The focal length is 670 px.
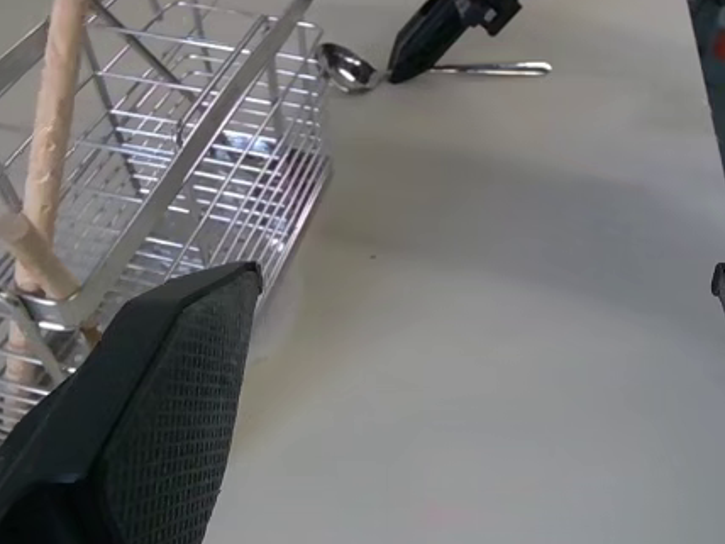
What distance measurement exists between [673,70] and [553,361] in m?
0.292

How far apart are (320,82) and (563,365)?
17.7 centimetres

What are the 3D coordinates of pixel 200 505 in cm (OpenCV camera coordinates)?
(-1.8, 2.7, 8.0)

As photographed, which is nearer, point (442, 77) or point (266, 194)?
point (266, 194)

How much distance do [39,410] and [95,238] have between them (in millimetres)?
312

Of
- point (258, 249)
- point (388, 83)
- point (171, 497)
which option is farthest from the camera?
point (388, 83)

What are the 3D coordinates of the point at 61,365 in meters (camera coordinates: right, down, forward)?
(-0.090, 0.028, 0.212)

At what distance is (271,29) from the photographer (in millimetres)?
265

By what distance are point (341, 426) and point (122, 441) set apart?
239 millimetres

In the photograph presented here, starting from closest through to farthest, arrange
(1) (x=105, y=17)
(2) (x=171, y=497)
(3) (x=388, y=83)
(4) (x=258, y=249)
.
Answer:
(2) (x=171, y=497)
(1) (x=105, y=17)
(4) (x=258, y=249)
(3) (x=388, y=83)

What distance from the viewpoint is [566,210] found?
381 millimetres

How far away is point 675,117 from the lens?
44.1 centimetres

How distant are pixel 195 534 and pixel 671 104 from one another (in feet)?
1.528

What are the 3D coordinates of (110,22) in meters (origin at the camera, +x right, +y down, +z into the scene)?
(-0.101, -0.101, 0.275)

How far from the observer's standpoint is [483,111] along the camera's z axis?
0.441m

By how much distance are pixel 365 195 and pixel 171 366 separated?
12.52 inches

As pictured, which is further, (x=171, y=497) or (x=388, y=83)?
(x=388, y=83)

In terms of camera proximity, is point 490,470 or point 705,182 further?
point 705,182

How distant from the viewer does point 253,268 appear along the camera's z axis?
0.332ft

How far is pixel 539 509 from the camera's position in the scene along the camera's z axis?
10.71 inches

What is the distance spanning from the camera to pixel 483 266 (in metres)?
0.353

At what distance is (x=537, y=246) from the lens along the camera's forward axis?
36.2 centimetres

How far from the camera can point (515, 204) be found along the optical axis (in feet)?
1.261
